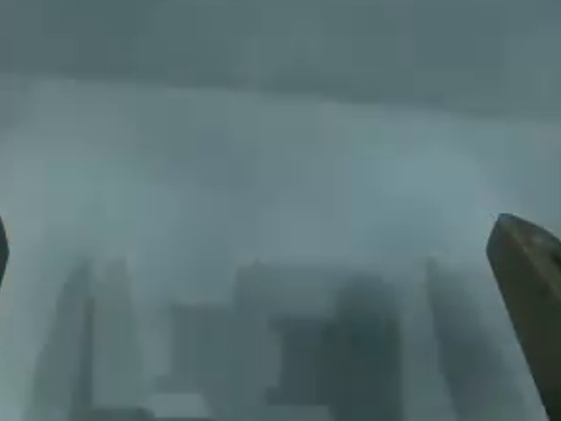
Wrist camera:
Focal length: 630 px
The z-distance from the camera to point <35, 148> is twenty centimetres.
Point <437, 256> appears at a camera distance of nineteen centimetres.
From where the picture was taken, point <314, 225> is about nineteen centimetres away.
The distance between the lens and point <329, 283> is eighteen centimetres.
The range from the camera to point <285, 66> is twenty-three centimetres.
Of point <412, 29> and point <185, 339>, the shallower in depth is point <185, 339>.
